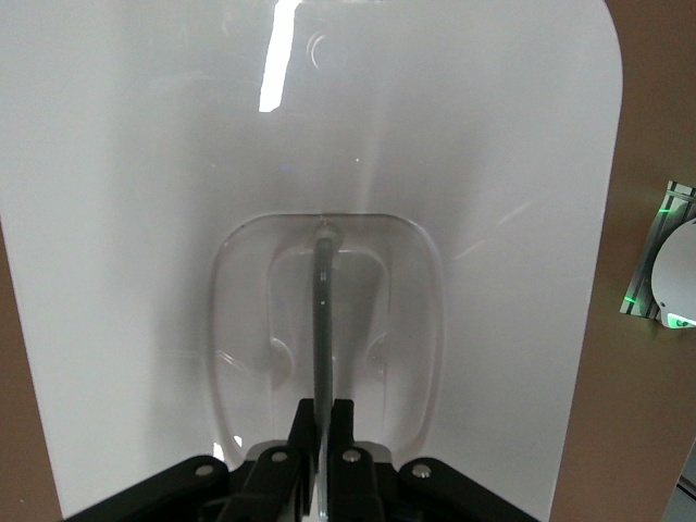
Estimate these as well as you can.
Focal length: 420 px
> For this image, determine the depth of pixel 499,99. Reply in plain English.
I'd say 15.9 cm.
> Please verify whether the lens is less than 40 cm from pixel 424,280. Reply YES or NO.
YES
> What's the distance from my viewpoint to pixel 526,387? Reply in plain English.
About 19.3 cm from the camera.
